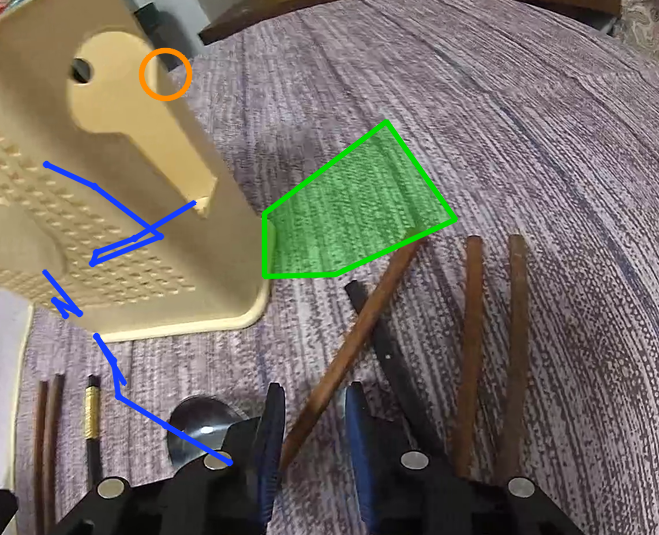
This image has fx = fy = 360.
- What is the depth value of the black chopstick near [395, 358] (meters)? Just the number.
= 0.130
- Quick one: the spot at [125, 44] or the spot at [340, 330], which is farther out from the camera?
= spot at [340, 330]
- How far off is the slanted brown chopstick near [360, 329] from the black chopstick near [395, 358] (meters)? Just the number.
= 0.017
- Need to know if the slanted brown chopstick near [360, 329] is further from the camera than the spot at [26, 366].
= no
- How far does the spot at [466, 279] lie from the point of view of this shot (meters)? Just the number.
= 0.138
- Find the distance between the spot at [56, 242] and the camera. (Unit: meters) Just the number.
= 0.100
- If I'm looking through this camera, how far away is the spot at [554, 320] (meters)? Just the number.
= 0.117
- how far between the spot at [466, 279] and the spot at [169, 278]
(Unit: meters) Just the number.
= 0.118
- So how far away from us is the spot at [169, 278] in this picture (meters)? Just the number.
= 0.128
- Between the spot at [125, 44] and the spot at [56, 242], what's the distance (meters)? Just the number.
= 0.075
